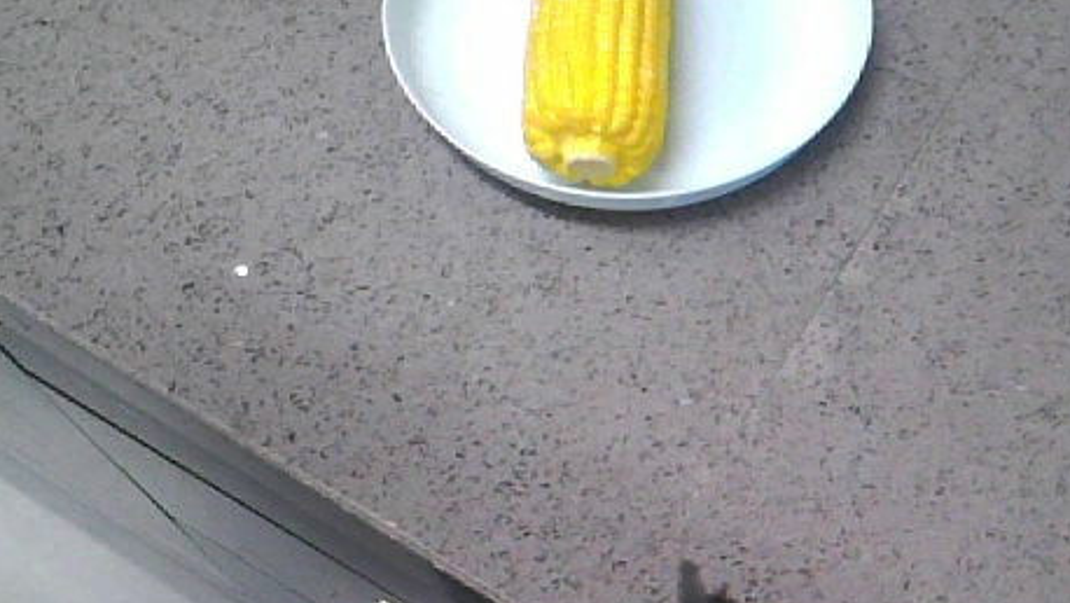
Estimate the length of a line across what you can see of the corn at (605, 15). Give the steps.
Actual span ≈ 5.0 cm
Endpoints: (531, 11), (673, 20)
Span in pixels = √((673 − 531)² + (20 − 11)²) = 142 px
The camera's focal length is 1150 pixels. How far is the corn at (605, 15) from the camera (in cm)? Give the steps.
Depth = focal length × actual span / span in pixels = 1150 × 5.0 / 142 = 40.5 cm
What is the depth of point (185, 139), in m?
0.42
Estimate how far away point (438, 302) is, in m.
0.40
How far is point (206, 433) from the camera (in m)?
0.39
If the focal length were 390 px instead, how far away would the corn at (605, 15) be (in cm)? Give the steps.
Depth = focal length × actual span / span in pixels = 390 × 5.0 / 142 = 13.7 cm
